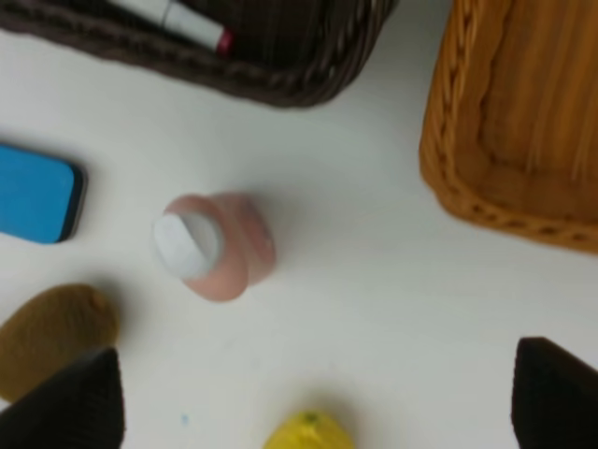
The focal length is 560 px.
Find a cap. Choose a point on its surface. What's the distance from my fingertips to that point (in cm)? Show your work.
Where the fingertips would meet: at (322, 373), depth ≈ 12.0 cm
Cap: at (185, 241), depth ≈ 22.5 cm
Ahead = object depth - fingertip depth = 22.5 - 12.0 = 10.5 cm
Right of the fingertips ≈ -5.0 cm
Down from the fingertips ≈ -2.5 cm
Distance = √(ahead² + right² + down²) = √(10.5² + (-5.0)² + (-2.5)²) = 11.9 cm
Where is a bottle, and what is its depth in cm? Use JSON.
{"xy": [238, 261], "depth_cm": 25.2}
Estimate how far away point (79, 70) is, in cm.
33.3
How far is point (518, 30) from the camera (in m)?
0.30
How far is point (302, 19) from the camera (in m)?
0.32
